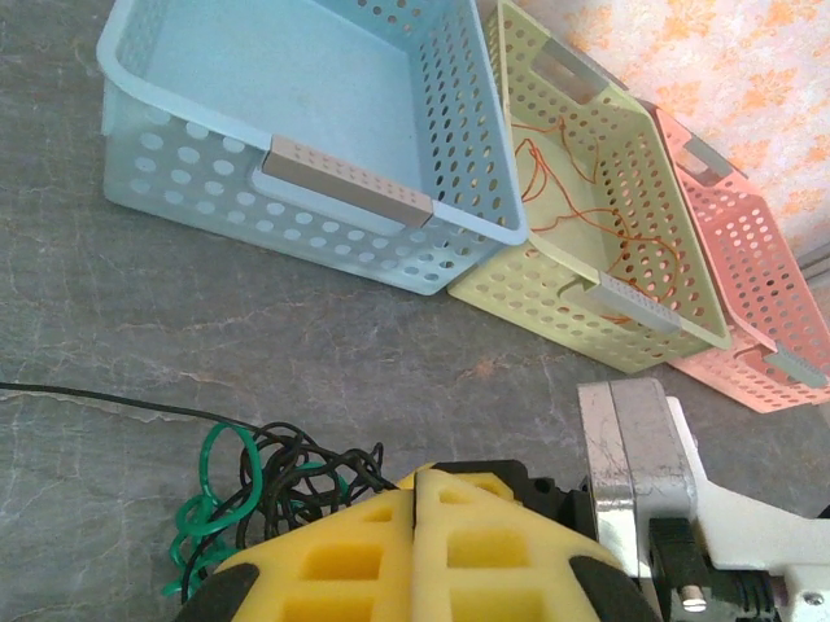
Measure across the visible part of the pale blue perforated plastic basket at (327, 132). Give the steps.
Actual size ~ 21.5 cm
Edges: (106, 147), (509, 147)
Size in pixels = 509 - 106 = 403 px
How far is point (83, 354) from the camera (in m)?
0.208
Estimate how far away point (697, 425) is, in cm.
45.0
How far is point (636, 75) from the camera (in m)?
0.532
